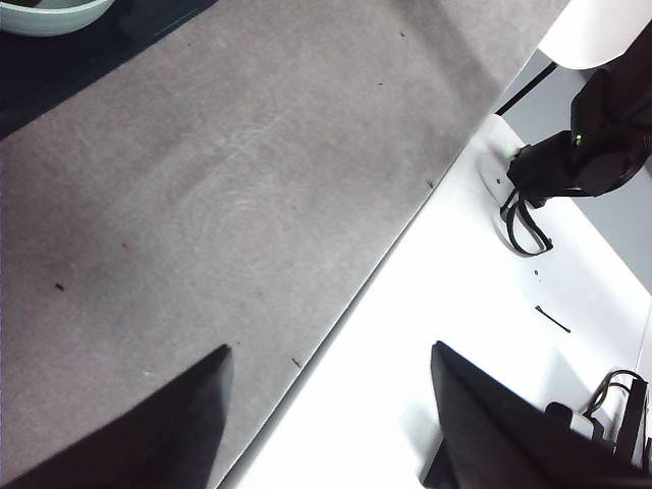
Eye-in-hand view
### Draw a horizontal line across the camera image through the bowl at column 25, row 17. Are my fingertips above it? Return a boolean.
False

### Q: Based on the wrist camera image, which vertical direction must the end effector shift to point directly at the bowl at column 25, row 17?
Up

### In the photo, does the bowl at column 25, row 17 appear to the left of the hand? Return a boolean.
True

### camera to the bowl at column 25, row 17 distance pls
25.6 cm

